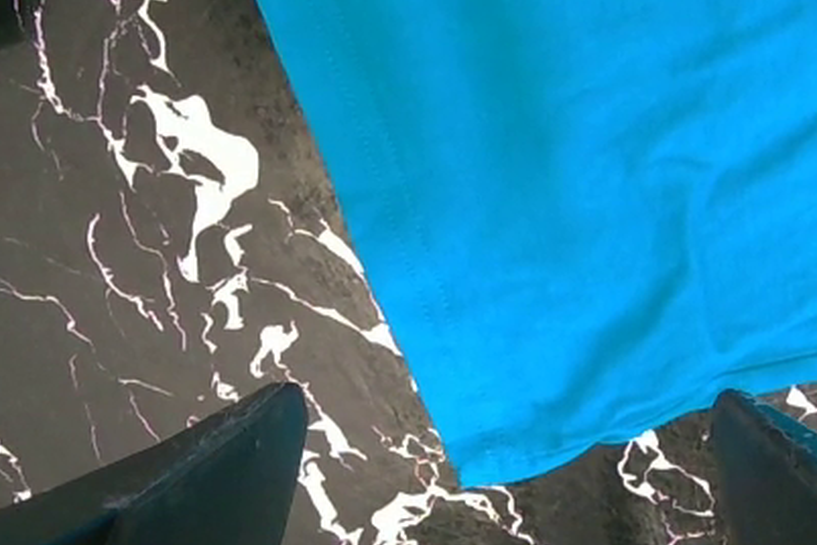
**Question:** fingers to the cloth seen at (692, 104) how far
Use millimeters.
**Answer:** 118 millimeters

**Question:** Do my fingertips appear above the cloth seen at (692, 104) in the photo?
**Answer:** no

